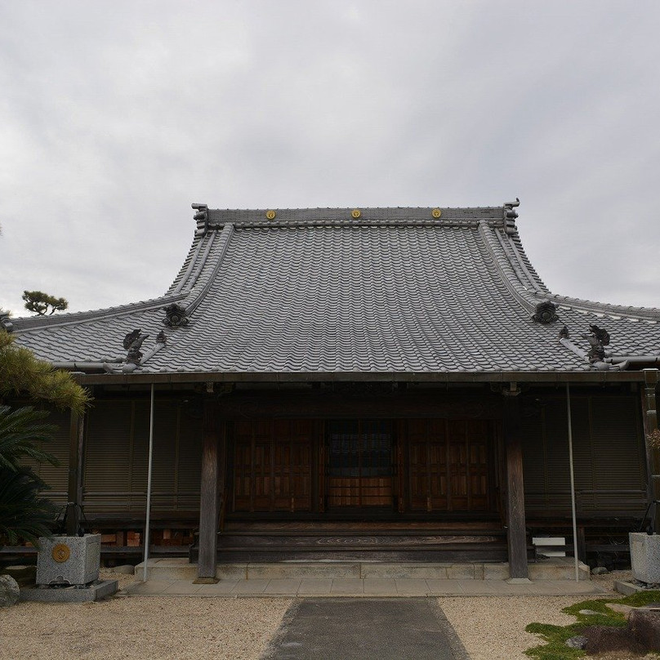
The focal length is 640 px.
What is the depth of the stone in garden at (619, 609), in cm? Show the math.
Edge pixels: (606, 603), (629, 612)
Physical size ≈ 31.7 cm
Apparent size = √((629 − 606)² + (612 − 603)²) = 25 px
Depth = focal length × physical size / apparent size = 640 × 31.7 / 25 = 811.5 cm
